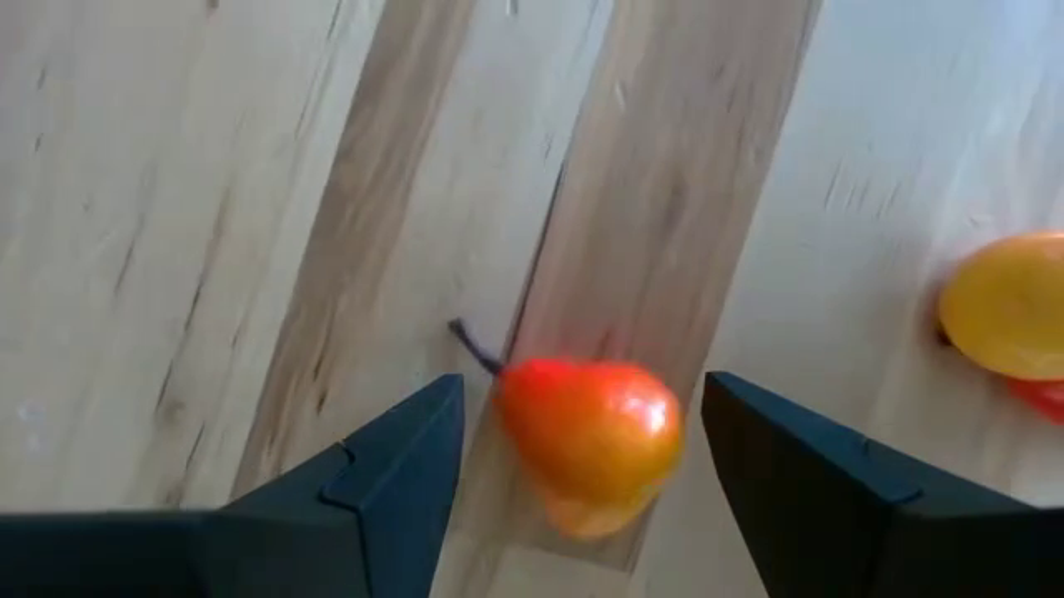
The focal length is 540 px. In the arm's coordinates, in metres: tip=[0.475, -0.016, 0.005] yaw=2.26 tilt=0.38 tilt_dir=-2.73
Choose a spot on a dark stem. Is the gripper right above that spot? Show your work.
Dark stem: pixel (489, 362)
Where the gripper would land: (595, 390)
Error right in the picture ≈ -0.022 m
Error up in the picture ≈ 0.005 m
Picture right, in the arm's axes = (cos(yaw), sin(yaw)) = (cos(2.26), sin(2.26)) = (-0.636, 0.772)
Picture up, in the arm's axes = (-sin(yaw), cos(yaw)) = (-0.772, -0.636)
Move = error right × picture right + error up × picture up = -0.022 × (-0.636, 0.772) + 0.005 × (-0.772, -0.636) = (0.010, -0.020) m
Target = tip + move = (0.475, -0.016) + (0.010, -0.020) = (0.485, -0.036) m
Length of the move = √(0.010² + (-0.020)²) = 0.022 m
Lined up (within 0.02 m)? 0.022 ≥ 0.02, so no
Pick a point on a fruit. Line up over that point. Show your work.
Fruit: pixel (1003, 291)
Where the gripper would land: (595, 390)
Error right in the picture ≈ 0.082 m
Error up in the picture ≈ 0.021 m
Picture right, in the arm's axes = (cos(yaw), sin(yaw)) = (cos(2.26), sin(2.26)) = (-0.636, 0.772)
Picture up, in the arm's axes = (-sin(yaw), cos(yaw)) = (-0.772, -0.636)
Move = error right × picture right + error up × picture up = 0.082 × (-0.636, 0.772) + 0.021 × (-0.772, -0.636) = (-0.068, 0.050) m
Target = tip + move = (0.475, -0.016) + (-0.068, 0.050) = (0.407, 0.034) m
Length of the move = √((-0.068)² + 0.050²) = 0.084 m
Lined up before the move (within 0.02 m)? 0.084 ≥ 0.02, so no
